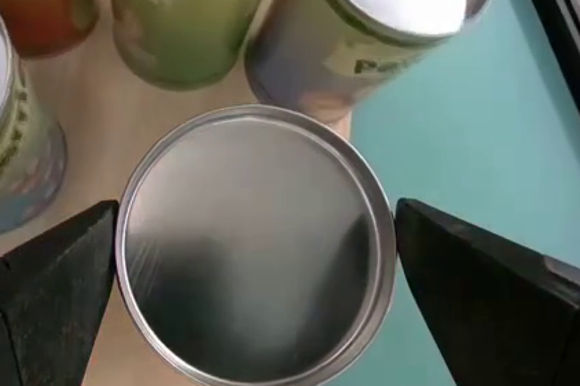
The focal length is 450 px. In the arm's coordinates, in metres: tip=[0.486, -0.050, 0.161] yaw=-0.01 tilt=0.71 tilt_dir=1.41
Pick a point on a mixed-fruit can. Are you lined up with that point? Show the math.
Mixed-fruit can: at (254, 252)
Spot straight below the gripper: (271, 226)
Error right in the image ~ -0.004 m
Error up in the image ~ -0.006 m
Image right, in the arm's axes = (cos(yaw), sin(yaw)) = (cos(-0.01), sin(-0.01)) = (1.000, -0.010)
Image up, in the arm's axes = (-sin(yaw), cos(yaw)) = (0.010, 1.000)
Move = error right * image right + error up * image up = -0.004 * (1.000, -0.010) + (-0.006) * (0.010, 1.000) = (-0.004, -0.006) m
Goal = tip + move = (0.486, -0.050) + (-0.004, -0.006) = (0.482, -0.056) m
Distance to move = sqrt((-0.004)**2 + (-0.006)**2) = 0.007 m
Lined up (within 0.02 m)? 0.007 < 0.02, so yes
